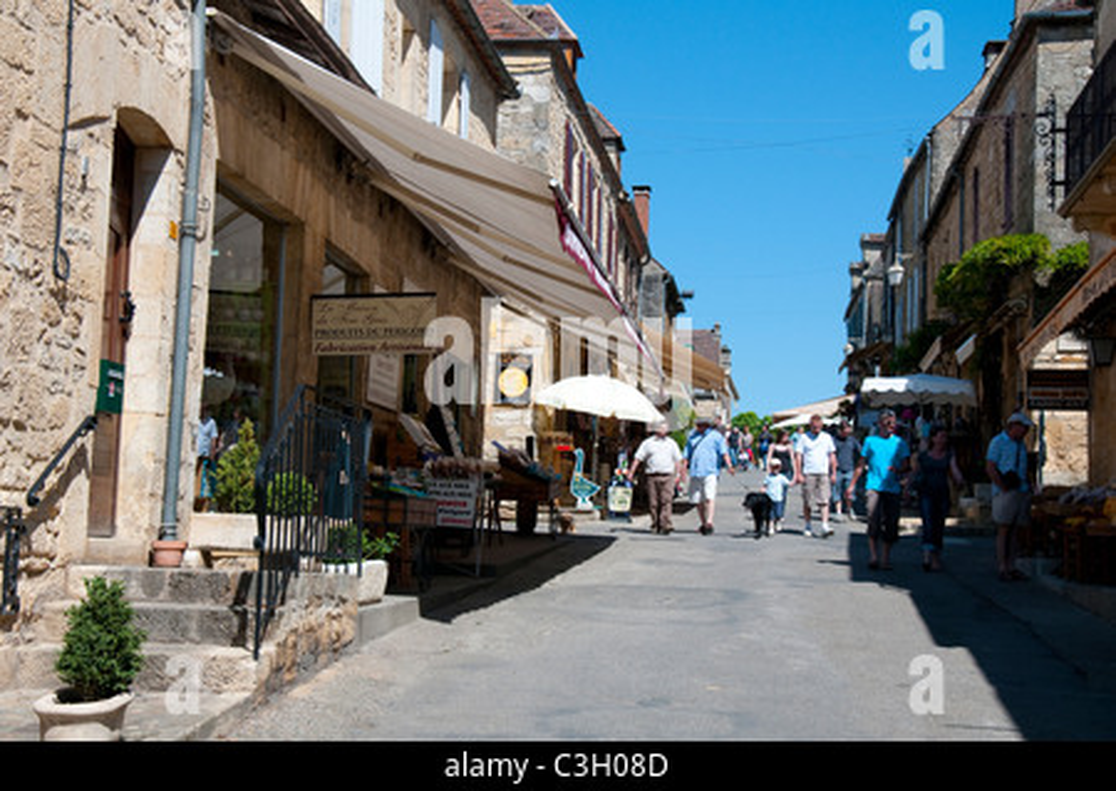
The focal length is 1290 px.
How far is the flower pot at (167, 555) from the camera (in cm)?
716.4
